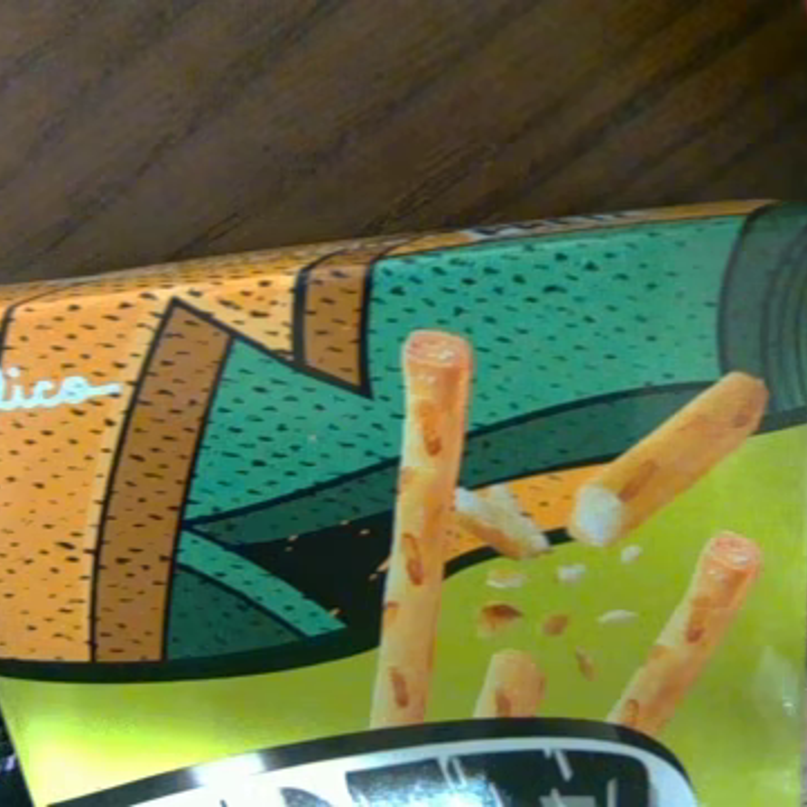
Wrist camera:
The off-center distance of the packet at (373, 489) from the gripper centerline is 0.7cm to the left.
In tool coordinates, the vertical delta from the gripper's pointing axis to the packet at (373, 489) is 3.6cm up.
